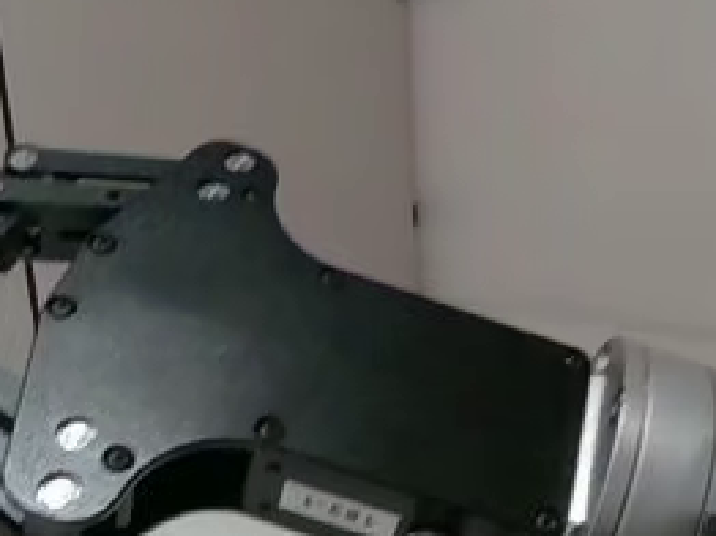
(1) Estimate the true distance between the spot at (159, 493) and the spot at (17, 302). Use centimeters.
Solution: Roughly 30.8cm in a straight line.
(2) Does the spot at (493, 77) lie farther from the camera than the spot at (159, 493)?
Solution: Yes
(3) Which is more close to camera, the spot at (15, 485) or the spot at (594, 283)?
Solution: Closer: the spot at (15, 485)
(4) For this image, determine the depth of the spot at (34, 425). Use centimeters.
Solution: About 18.3cm.
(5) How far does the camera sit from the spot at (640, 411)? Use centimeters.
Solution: The camera is 18.5cm from the spot at (640, 411).
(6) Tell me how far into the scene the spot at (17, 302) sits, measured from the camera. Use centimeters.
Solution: 47.4cm from the camera.
